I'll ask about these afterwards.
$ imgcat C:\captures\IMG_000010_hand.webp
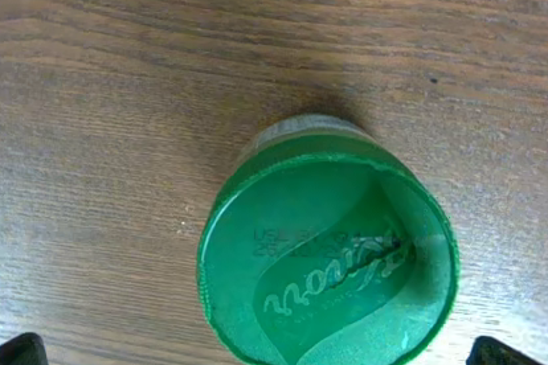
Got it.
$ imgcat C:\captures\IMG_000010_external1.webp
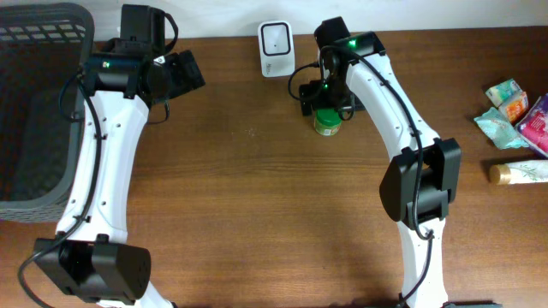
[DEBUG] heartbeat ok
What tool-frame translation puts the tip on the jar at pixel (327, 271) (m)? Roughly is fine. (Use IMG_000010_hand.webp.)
To get to the jar at pixel (327, 271): 0.02 m to the right, 0.01 m up and 0.02 m forward.
